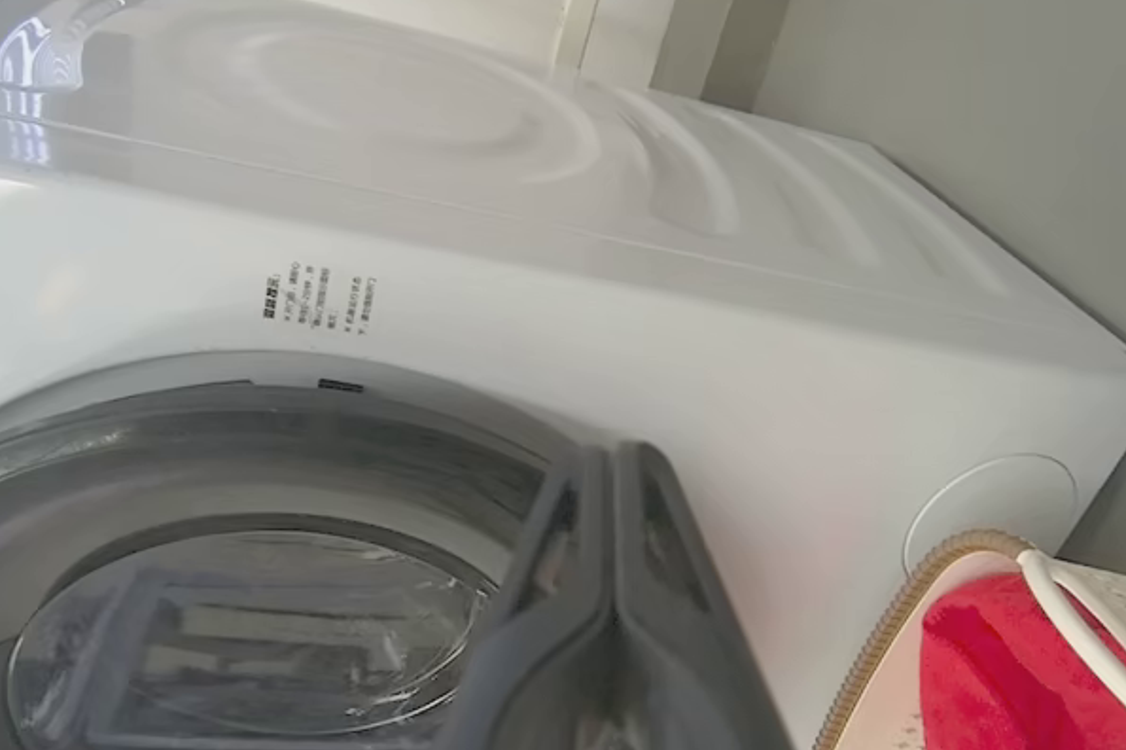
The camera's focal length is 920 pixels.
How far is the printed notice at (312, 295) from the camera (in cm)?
39.2
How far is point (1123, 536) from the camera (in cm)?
52.6
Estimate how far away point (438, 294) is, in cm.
40.9
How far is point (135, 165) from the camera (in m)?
0.383
